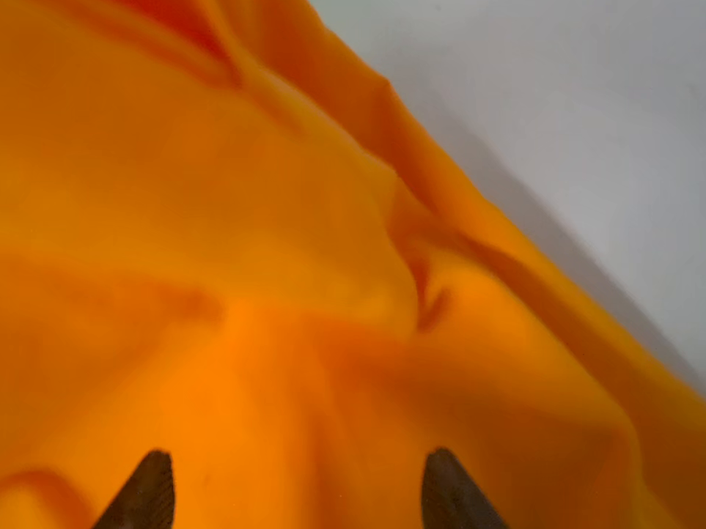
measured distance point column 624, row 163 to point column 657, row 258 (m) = 0.028
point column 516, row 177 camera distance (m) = 0.158
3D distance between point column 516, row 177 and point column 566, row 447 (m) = 0.071
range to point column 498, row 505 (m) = 0.133
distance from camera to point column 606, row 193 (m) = 0.150
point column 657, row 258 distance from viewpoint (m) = 0.142
